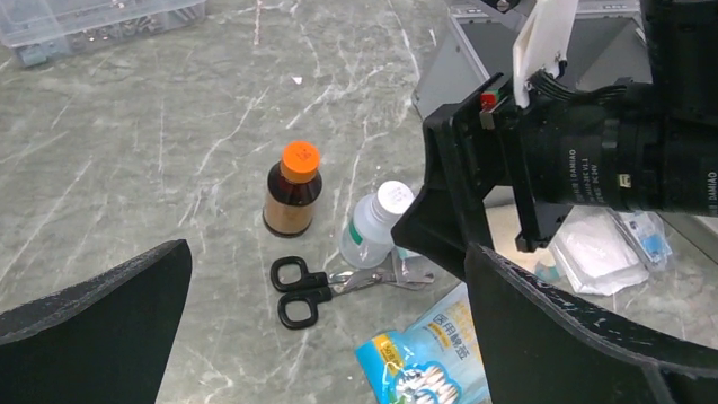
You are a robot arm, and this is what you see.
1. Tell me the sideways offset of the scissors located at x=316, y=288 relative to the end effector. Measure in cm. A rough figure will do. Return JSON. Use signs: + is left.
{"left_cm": 2}
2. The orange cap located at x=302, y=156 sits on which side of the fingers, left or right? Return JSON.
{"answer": "left"}
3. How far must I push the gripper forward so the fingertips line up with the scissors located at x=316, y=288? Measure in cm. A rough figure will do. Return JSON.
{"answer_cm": 12}
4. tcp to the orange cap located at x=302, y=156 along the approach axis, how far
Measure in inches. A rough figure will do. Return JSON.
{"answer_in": 7}
